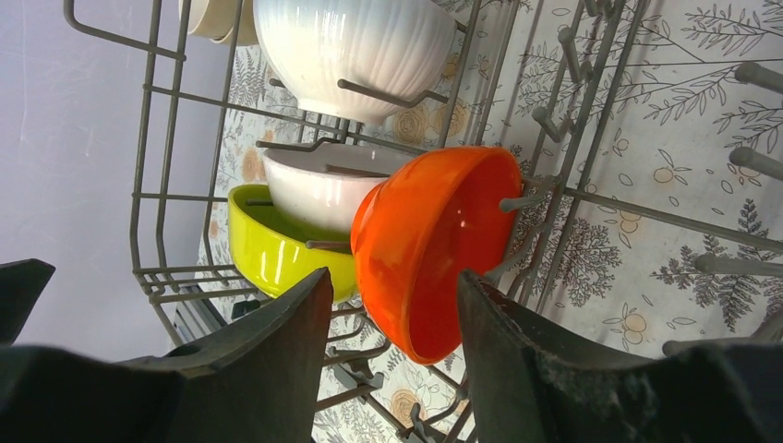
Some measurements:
- Along the gripper's pointing direction, would the white bowl seen at (370, 41) lie beyond a 0.2 metres advance? Return a boolean.
- False
- Advance the TCP 0.094 metres along its approach direction: would it remain short of the yellow-green bowl seen at (272, 257)? Return a boolean.
- False
- Give the horizontal offset in the image from the fingertips to the yellow-green bowl seen at (272, 257). Answer in a sentence.
- The lateral shift required before the jaws line up with the yellow-green bowl seen at (272, 257) is 0.07 metres left.
- Tell me which way, left or right, the TCP should go for the white bowl seen at (370, 41). Answer in a sentence.
- In this image, the white bowl seen at (370, 41) sits on the gripper's left.
- Is the orange bowl seen at (430, 230) leftwards compared to the claw? Return a boolean.
- False
